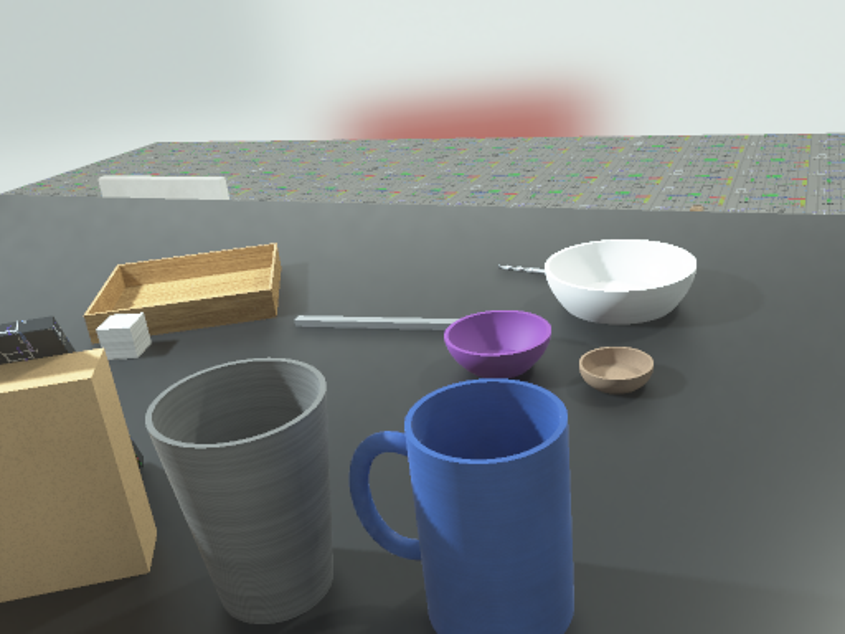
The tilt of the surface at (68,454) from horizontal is 90 degrees.
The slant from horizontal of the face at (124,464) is 89 degrees.
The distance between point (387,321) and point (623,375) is 0.22 meters.
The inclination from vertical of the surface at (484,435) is 0 degrees.
